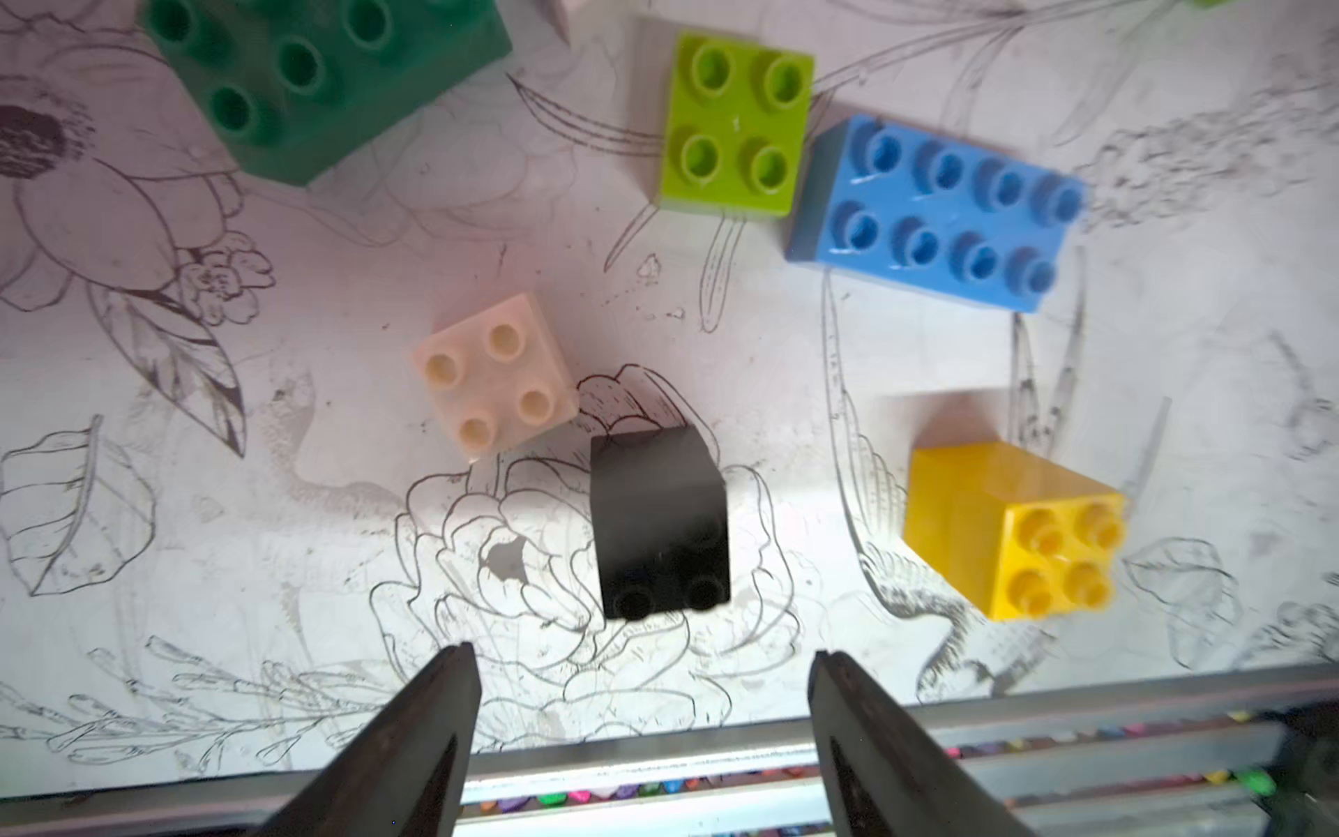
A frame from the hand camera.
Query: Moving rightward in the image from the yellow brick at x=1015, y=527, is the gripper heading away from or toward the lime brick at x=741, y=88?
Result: away from
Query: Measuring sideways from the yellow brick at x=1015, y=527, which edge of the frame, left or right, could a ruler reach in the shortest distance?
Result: right
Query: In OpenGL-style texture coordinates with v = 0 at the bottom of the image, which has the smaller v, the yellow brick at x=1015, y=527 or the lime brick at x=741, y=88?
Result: the yellow brick
